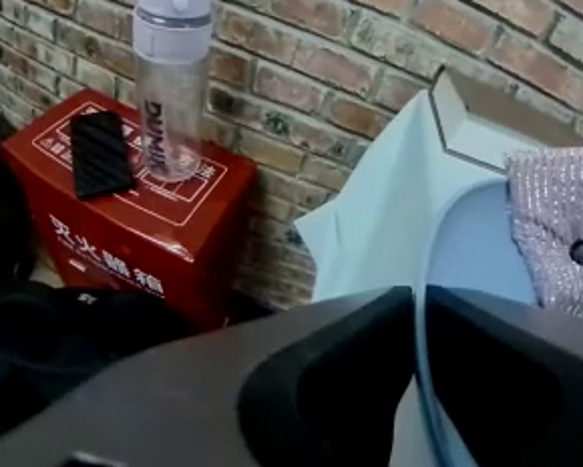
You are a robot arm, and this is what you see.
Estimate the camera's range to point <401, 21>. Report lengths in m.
0.289 m
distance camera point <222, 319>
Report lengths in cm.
68.3 cm
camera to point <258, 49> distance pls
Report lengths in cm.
37.9 cm
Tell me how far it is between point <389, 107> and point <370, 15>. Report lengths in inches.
5.0 in
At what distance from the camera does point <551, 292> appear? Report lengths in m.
0.127 m
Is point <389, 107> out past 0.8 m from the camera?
no
